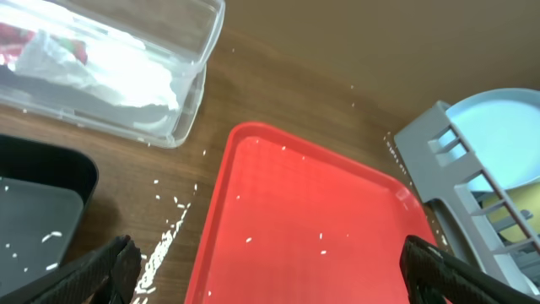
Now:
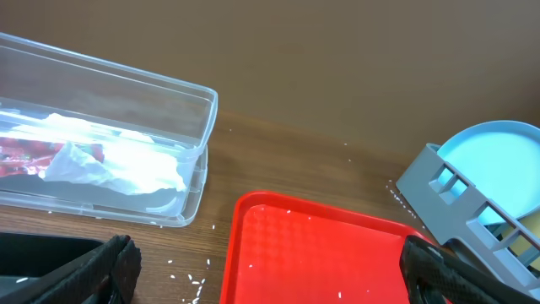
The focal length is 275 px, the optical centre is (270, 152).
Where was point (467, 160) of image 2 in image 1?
[474, 126]
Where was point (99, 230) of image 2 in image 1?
[81, 139]
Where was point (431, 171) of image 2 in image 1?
[434, 131]
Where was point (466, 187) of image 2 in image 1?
[465, 153]
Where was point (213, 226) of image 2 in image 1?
[203, 152]
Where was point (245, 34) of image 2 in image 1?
out of view
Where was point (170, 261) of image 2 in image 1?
[156, 181]
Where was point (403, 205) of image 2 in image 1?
[396, 159]
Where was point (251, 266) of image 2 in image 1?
[238, 197]
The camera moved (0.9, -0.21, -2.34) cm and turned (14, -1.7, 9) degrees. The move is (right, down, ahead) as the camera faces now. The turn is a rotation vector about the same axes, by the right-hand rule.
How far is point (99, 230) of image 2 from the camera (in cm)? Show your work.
Same point in image 1: (81, 139)
Lens distortion: small
Corrected for the turn = (81, 139) rotated by (-14, 1.7, -9) degrees = (93, 236)
Disparity in x = 93 - 99 = -6 px, too small to triangulate
Depth by eye ≈ 27.5 cm
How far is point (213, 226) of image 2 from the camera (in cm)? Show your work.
Same point in image 1: (203, 152)
Lens distortion: small
Corrected for the turn = (203, 152) rotated by (-14, 1.7, -9) degrees = (216, 230)
Disparity in y = 230 - 226 = 4 px, too small to triangulate
Depth by eye ≈ 32.5 cm
